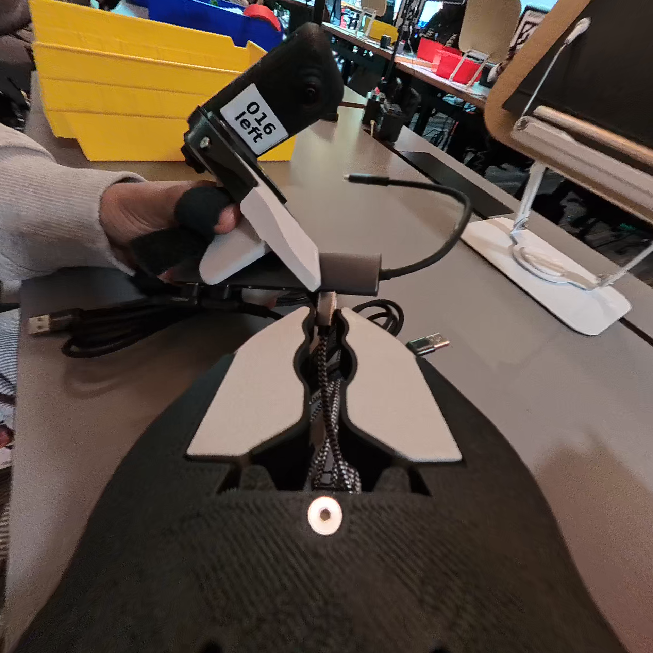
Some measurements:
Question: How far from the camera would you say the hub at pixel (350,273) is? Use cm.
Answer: ~13.8 centimeters

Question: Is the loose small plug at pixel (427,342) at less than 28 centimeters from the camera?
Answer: yes

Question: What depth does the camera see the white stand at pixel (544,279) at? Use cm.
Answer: ~37.7 centimeters

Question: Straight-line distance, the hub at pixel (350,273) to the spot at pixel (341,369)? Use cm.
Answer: ~5.1 centimeters

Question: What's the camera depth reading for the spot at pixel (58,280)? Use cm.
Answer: ~21.5 centimeters

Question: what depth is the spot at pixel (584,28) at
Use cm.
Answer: ~26.5 centimeters

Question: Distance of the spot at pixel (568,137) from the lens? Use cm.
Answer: ~27.1 centimeters

